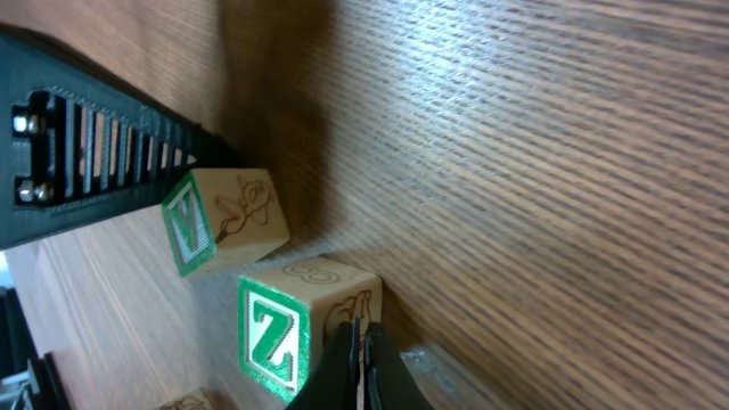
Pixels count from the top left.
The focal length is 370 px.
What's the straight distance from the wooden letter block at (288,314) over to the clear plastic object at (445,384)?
Approx. 0.047 m
